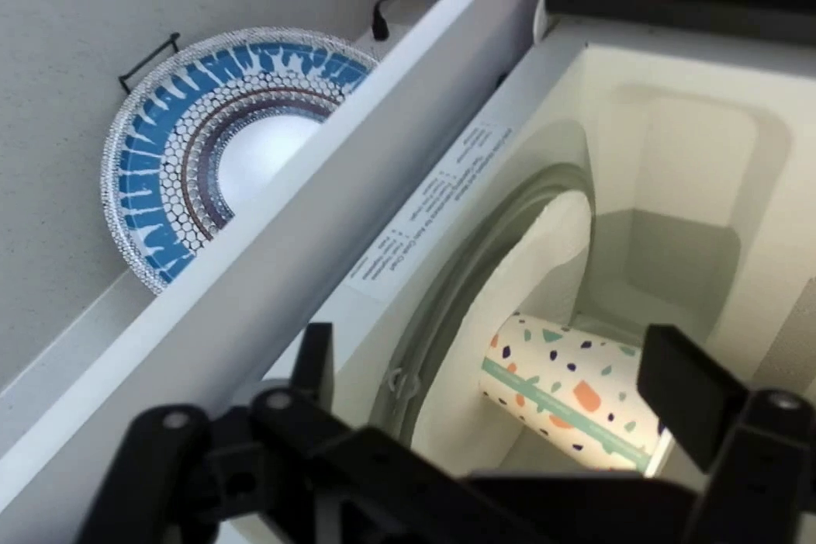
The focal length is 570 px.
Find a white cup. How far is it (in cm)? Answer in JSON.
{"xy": [568, 388], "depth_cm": 32.6}
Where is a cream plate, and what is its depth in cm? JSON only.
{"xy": [457, 388], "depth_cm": 33.8}
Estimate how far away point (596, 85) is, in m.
0.34
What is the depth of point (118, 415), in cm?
22.1
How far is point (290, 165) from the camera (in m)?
0.27
